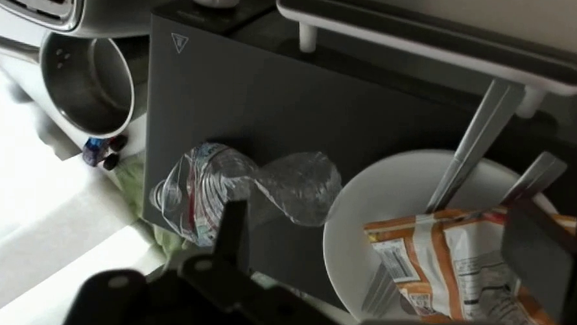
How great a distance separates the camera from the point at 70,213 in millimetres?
764

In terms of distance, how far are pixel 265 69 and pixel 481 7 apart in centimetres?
24.6

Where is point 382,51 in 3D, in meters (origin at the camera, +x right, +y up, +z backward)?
(0.072, 0.085, -0.366)

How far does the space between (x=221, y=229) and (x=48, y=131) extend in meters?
0.76

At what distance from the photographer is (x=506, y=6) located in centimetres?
45.8

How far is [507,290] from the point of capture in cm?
29.5

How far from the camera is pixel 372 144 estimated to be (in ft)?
1.14

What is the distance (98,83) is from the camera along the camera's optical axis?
0.69m

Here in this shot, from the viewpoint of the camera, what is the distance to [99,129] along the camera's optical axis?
644 mm

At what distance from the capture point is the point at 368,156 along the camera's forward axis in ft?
1.16

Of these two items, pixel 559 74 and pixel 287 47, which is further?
pixel 287 47

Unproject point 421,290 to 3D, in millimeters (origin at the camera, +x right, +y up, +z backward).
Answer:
(90, -87, -321)

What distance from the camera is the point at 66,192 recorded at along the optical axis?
78.1 centimetres

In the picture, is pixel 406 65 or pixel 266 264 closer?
pixel 406 65

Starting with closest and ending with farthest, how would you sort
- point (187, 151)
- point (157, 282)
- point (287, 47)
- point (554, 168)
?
point (157, 282) → point (554, 168) → point (287, 47) → point (187, 151)

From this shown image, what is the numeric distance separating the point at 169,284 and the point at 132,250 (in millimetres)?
724

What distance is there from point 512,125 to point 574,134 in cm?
4.1
